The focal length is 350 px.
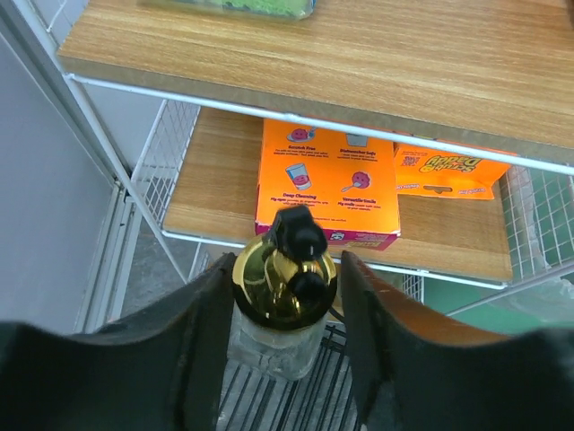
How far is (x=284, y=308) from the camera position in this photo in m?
0.121

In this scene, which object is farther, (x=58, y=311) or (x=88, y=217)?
(x=88, y=217)

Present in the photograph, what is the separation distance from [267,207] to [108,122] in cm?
37.3

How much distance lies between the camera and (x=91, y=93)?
45.0 centimetres

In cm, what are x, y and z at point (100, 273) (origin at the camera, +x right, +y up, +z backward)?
(-28.8, -8.6, -52.5)

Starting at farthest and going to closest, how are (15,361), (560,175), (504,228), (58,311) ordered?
(58,311), (504,228), (560,175), (15,361)

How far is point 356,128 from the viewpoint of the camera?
0.471ft

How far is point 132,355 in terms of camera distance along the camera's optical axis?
0.173 feet

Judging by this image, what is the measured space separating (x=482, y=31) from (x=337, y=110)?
88 millimetres

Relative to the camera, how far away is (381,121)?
0.139 metres

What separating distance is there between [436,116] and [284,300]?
0.303 feet

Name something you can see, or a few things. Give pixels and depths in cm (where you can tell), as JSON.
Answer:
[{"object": "wooden shelves", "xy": [359, 54], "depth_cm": 14.8}, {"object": "small glass bottle", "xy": [280, 337]}]

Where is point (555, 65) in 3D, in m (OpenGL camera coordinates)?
(0.119, 0.068, -0.157)

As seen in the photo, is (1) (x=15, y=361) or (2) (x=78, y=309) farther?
(2) (x=78, y=309)

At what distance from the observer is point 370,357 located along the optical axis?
9.2 centimetres

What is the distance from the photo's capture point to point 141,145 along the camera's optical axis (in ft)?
1.799

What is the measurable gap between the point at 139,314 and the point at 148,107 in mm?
452

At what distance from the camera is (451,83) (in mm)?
146
